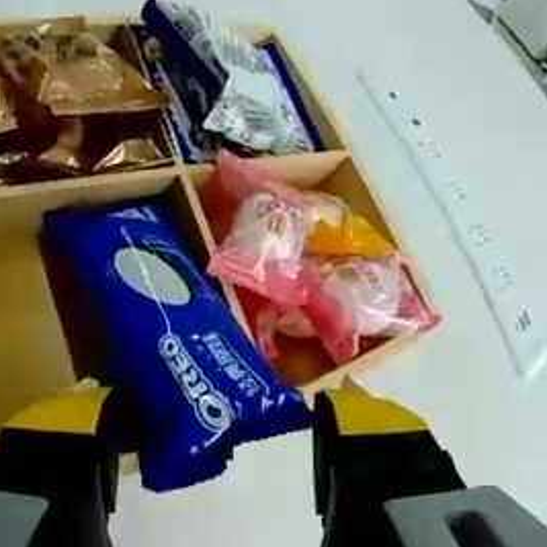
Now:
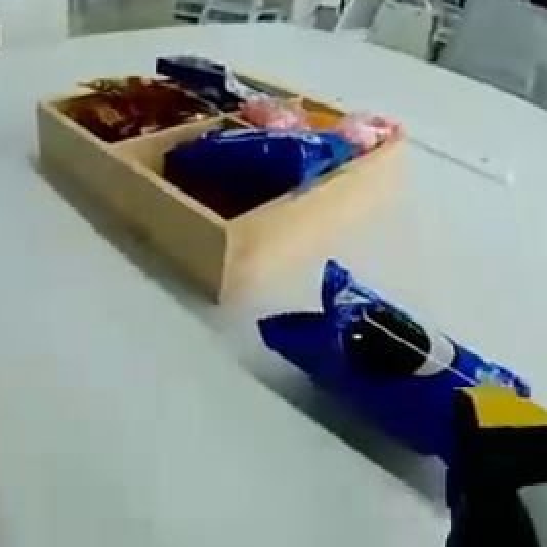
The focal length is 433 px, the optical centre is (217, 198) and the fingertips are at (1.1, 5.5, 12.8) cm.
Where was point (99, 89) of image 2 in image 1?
[3, 48]
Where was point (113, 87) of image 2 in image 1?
[17, 55]
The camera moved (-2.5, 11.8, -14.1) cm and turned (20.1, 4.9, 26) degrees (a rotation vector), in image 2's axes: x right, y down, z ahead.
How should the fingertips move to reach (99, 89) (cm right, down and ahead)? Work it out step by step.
Match in image 1: (3, 48)
Lens distortion: noticeable, but triangulation still works here
Corrected for the turn = (3, 48) rotated by (-20.1, -4.9, -26) degrees = (-52, 316)
Shift in y = 316 - 89 = 227 px
Pixels from centre = 316 - 198 = 118 px
Depth = (focal length * move down - pixels from centre * move ahead) / shift = (433 * 11.8 - 118 * (-14.1)) / 227 = (5109.4 - (-1663.8)) / 227 = 6773.2 / 227 = 29.8 cm
Right of the camera: about -8.5 cm
Down from the camera: about -7.9 cm
From the fingertips = (right, down, depth) - fingertips = (-8.5, -7.9, 29.8) - (1.1, 5.5, 12.8) = (-9.6, -13.4, 17.0) cm
Would the fingertips close on that exact spot? no
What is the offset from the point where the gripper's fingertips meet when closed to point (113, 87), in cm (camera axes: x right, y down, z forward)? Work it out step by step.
Match in image 1: (17, 55)
Lens distortion: noticeable, but triangulation still works here
Corrected for the turn = (17, 55) rotated by (-20.1, -4.9, -26) degrees = (-36, 316)
Shift in y = 316 - 87 = 229 px
Pixels from centre = 316 - 198 = 118 px
Depth = (focal length * move down - pixels from centre * move ahead) / shift = (433 * 11.8 - 118 * (-14.1)) / 229 = (5109.4 - (-1663.8)) / 229 = 6773.2 / 229 = 29.6 cm
Right of the camera: about -7.4 cm
Down from the camera: about -8.0 cm
From the fingertips = (right, down, depth) - fingertips = (-7.4, -8.0, 29.6) - (1.1, 5.5, 12.8) = (-8.5, -13.5, 16.8) cm
Would the fingertips close on that exact spot? no
